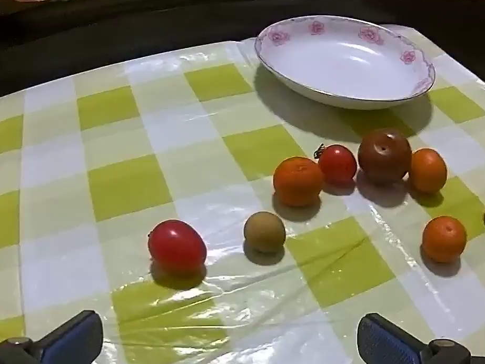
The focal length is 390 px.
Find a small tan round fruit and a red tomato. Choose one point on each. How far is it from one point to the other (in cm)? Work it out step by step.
Small tan round fruit: at (263, 228), depth ~ 23.5 cm
Red tomato: at (175, 245), depth ~ 22.0 cm
Gap in the image plane ~ 5.2 cm
Depth gap = 23.5 - 22.0 = 1.5 cm
Total distance = sqrt(gap in the image plane**2 + depth gap**2) = sqrt(5.2**2 + 1.5**2) = 5.4 cm
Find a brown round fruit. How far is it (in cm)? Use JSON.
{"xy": [383, 152], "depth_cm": 25.7}
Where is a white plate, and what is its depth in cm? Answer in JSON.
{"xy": [333, 59], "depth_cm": 39.4}
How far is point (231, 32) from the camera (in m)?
0.43
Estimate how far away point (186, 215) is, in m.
0.27
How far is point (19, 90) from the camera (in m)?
0.40
